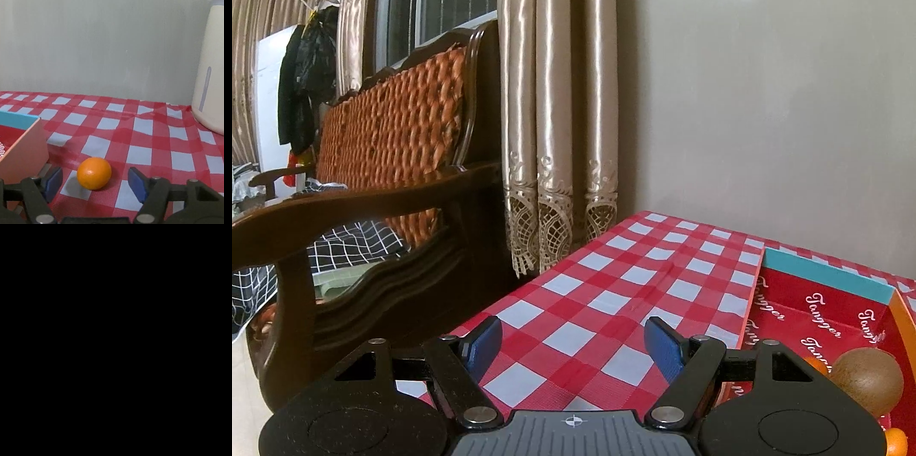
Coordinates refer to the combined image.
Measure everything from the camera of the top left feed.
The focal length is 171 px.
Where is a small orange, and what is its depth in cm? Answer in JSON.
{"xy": [94, 173], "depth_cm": 15.1}
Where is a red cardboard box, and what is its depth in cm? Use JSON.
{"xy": [24, 148], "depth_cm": 14.6}
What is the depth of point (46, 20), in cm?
34.0
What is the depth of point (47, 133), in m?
0.25
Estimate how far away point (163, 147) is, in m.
0.21
